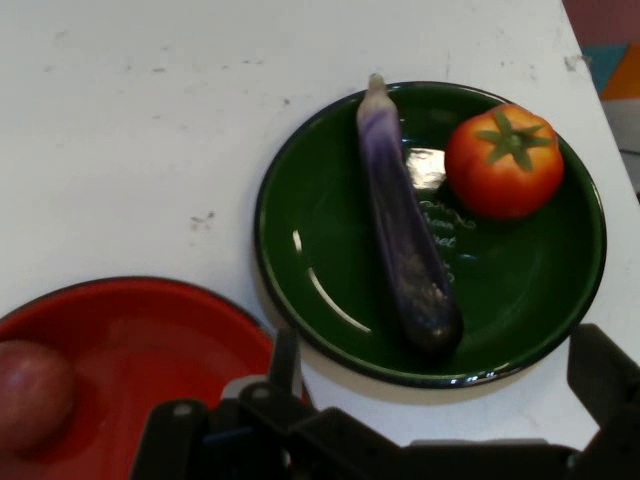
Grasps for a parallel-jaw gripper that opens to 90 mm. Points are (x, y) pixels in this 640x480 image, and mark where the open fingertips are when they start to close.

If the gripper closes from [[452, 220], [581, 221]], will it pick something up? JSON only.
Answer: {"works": false, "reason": "slips"}

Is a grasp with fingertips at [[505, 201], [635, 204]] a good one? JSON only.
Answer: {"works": false, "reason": "finger_hits_object"}

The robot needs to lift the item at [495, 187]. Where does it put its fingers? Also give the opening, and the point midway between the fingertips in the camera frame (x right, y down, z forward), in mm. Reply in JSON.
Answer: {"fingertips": [[434, 150], [567, 189]], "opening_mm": 90, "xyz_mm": [120, -47, 407]}

